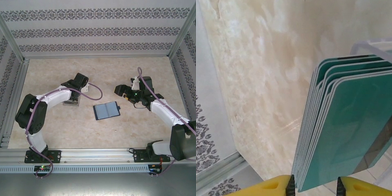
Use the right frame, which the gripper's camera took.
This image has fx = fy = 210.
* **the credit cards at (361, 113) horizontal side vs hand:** right
